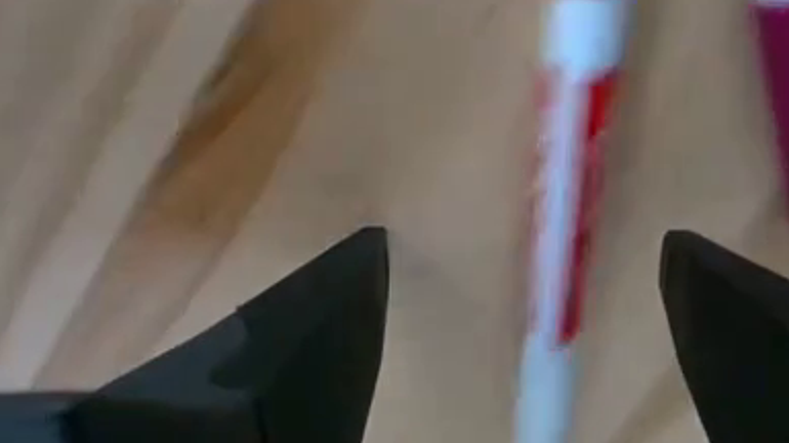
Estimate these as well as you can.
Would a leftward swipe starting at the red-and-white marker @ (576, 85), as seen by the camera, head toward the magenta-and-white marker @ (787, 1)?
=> No.
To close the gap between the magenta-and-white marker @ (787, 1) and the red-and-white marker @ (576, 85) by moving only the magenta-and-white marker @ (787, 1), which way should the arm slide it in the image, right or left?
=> Left.
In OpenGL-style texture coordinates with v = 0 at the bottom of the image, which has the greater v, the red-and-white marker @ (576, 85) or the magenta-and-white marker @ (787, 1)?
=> The magenta-and-white marker.
